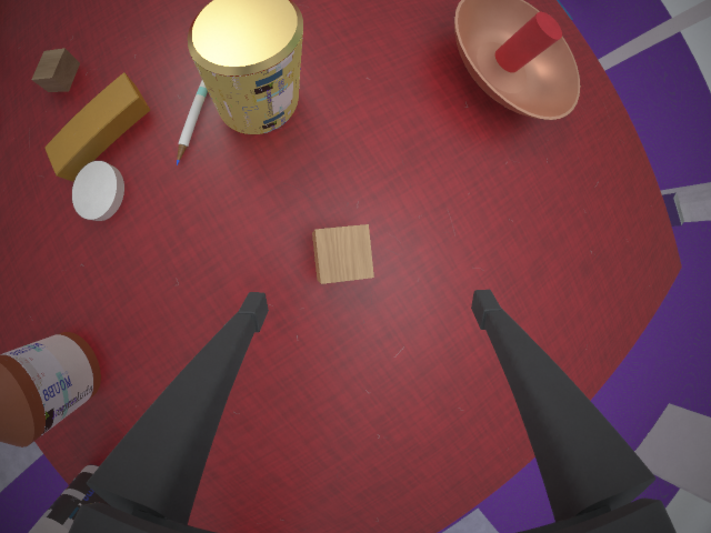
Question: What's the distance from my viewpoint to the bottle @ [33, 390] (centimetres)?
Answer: 14.9 cm.

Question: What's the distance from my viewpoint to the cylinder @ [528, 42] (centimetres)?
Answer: 25.0 cm.

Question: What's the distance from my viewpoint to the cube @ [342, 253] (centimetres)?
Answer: 24.4 cm.

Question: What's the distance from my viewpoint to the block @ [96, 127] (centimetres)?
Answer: 21.1 cm.

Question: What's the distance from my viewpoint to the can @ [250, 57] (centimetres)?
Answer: 16.0 cm.

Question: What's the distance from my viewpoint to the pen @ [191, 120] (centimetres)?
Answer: 24.7 cm.

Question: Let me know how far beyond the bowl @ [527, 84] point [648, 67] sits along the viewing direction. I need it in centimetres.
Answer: 115.1 cm.

